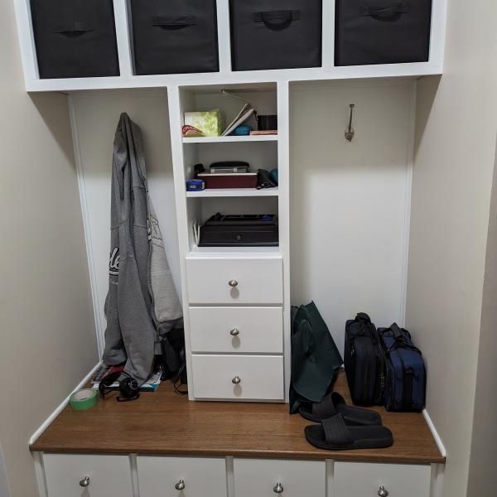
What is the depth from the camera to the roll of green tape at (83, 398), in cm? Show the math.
Edge pixels: (69, 399), (97, 399)
True size across the line of sight ≈ 12.7 cm
Size in pixels = 97 − 69 = 28 px
Focal length ≈ 450 px
Distance = focal length × true size ÷ size in pixels = 450 × 12.7 ÷ 28 = 204.1 cm
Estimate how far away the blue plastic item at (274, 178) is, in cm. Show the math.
Edge pixels: (275, 168), (276, 185)
True size across the line of sight ≈ 8.1 cm
Size in pixels = √((276 − 275)² + (185 − 168)²) = 17 px
Distance = focal length × true size ÷ size in pixels = 450 × 8.1 ÷ 17 = 214.4 cm
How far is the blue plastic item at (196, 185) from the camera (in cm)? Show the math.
Edge pixels: (185, 185), (204, 185)
True size across the line of sight ≈ 8.1 cm
Size in pixels = 204 − 185 = 19 px
Distance = focal length × true size ÷ size in pixels = 450 × 8.1 ÷ 19 = 191.8 cm
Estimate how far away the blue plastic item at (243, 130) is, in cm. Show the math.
Edge pixels: (233, 131), (251, 130)
True size across the line of sight ≈ 7.6 cm
Size in pixels = √((251 − 233)² + (131 − 130)²) = 18 px
Distance = focal length × true size ÷ size in pixels = 450 × 7.6 ÷ 18 = 190.0 cm
